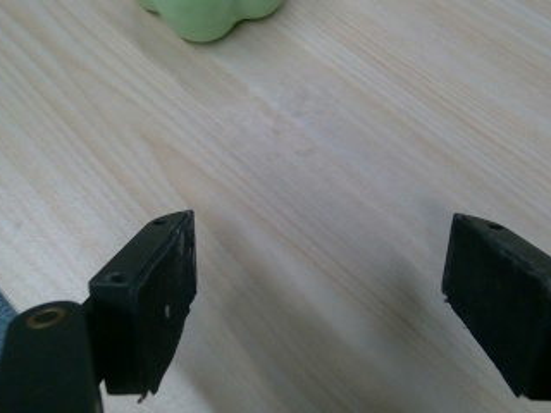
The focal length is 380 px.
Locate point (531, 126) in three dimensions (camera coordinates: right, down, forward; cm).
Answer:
(9.2, -2.9, 13.1)

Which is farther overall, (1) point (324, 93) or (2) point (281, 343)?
(1) point (324, 93)

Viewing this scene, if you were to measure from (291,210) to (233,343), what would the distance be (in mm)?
46

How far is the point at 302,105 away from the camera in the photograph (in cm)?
13.6

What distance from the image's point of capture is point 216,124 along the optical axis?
13.6cm

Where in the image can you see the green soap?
(207, 16)

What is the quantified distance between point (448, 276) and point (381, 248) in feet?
0.072

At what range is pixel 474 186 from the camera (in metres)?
0.125

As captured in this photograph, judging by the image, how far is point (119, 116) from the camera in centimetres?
13.8

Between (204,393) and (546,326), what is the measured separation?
3.53 inches

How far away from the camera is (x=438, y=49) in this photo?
14.2 cm

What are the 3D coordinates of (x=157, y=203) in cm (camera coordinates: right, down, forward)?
(-4.0, -0.1, 12.8)

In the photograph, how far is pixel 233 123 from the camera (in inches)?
5.34

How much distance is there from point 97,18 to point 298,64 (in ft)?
0.278

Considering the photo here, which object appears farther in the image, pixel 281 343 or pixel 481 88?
pixel 481 88

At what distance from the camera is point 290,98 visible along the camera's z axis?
0.451 feet

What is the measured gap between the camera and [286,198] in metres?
0.127

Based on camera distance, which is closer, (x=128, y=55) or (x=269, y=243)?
(x=269, y=243)
